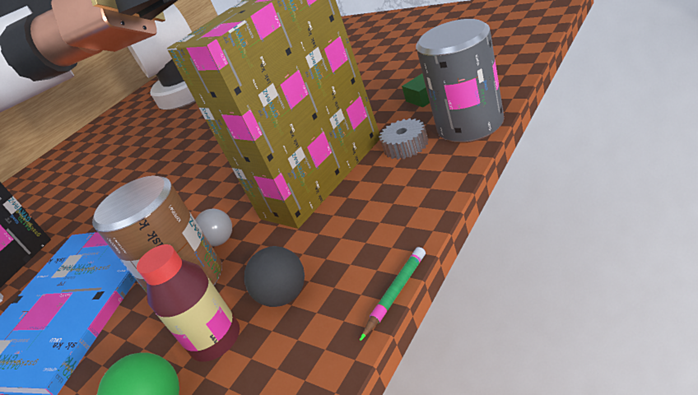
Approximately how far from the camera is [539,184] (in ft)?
4.792

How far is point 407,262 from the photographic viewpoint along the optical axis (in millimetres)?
431

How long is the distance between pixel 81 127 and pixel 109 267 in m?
0.569

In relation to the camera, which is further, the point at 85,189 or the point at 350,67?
the point at 85,189

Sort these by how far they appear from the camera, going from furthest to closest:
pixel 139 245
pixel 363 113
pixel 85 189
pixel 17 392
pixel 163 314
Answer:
pixel 85 189 > pixel 363 113 > pixel 17 392 > pixel 139 245 > pixel 163 314

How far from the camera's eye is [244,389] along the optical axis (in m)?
0.393

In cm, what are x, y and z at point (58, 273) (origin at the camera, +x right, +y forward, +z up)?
(-32.9, 58.5, -8.6)

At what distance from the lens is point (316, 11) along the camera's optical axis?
0.506 meters

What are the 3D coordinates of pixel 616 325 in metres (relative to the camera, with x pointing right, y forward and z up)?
(0.546, 1.056, -0.261)

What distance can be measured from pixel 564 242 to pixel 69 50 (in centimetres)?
112.2

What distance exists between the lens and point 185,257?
0.466 metres

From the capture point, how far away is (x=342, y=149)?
56.6 centimetres

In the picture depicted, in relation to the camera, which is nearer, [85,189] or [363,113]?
[363,113]

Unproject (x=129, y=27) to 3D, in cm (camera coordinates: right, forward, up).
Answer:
(-23.5, 55.5, 18.2)

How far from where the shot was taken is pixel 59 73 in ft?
2.000

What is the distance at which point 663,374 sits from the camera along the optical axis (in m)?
0.952

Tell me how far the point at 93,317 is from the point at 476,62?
0.445 metres

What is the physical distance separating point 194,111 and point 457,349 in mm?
733

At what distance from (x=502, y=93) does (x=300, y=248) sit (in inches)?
12.08

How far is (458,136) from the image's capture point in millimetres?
551

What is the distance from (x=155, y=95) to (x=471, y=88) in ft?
2.043

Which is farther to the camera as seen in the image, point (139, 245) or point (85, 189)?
point (85, 189)

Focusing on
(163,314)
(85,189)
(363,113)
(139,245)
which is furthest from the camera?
(85,189)
